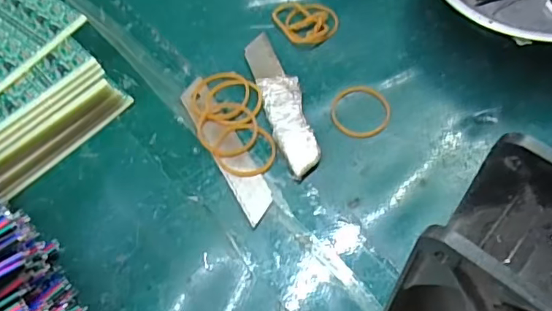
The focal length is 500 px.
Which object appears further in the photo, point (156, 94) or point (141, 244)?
point (156, 94)

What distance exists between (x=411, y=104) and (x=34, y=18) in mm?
220

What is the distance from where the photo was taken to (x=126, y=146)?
0.911 feet

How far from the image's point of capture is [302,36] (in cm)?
30.8

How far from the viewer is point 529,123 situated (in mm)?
267

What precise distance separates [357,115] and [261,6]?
0.104m

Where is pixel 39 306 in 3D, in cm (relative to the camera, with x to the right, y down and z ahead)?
(-9.2, 5.9, 19.6)

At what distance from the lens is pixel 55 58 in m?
0.275

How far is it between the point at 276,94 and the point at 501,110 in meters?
0.123

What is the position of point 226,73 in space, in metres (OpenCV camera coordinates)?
(-0.029, -0.049, 0.300)

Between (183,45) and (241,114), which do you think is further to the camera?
(183,45)

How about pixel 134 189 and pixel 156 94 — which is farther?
pixel 156 94

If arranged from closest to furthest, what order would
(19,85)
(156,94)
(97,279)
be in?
(97,279)
(19,85)
(156,94)

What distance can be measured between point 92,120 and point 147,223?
7.1 centimetres

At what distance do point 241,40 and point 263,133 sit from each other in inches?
2.84

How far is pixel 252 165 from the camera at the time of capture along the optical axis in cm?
26.6

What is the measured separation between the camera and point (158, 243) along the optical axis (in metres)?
0.247

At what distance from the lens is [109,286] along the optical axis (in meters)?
0.239

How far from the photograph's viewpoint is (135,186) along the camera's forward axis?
264mm

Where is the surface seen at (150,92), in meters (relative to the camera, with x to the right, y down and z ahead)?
(-0.074, -0.037, 0.295)

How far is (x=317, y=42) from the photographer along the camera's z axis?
0.307 metres

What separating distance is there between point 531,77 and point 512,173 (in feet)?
0.583

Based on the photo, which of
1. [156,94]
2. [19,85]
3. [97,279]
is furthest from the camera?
[156,94]
